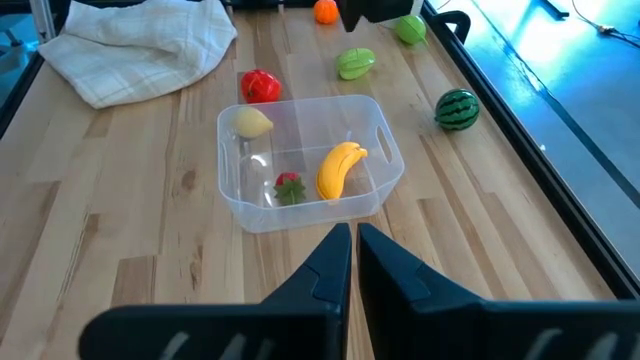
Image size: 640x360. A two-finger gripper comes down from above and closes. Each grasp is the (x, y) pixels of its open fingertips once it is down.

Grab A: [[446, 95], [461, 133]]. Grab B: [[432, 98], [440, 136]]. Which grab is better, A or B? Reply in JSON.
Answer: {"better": "A", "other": "slips"}

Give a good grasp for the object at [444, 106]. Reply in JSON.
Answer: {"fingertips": [[430, 102], [481, 124]]}

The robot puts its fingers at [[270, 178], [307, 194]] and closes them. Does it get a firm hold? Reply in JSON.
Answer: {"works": false, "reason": "slips"}

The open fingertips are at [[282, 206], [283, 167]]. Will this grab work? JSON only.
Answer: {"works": true}

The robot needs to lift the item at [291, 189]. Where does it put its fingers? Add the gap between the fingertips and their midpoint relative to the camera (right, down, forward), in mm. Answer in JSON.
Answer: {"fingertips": [[285, 203], [291, 170]], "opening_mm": 53, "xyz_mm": [-45, 6, 423]}

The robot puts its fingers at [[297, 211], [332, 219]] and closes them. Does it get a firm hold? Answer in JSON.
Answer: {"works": false, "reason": "finger_hits_object"}

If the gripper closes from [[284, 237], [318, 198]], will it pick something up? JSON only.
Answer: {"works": true}

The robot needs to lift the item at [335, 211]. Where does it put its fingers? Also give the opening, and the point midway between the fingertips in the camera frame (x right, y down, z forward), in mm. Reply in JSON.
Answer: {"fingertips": [[313, 200], [316, 231]], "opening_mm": 42, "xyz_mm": [-10, 39, 376]}

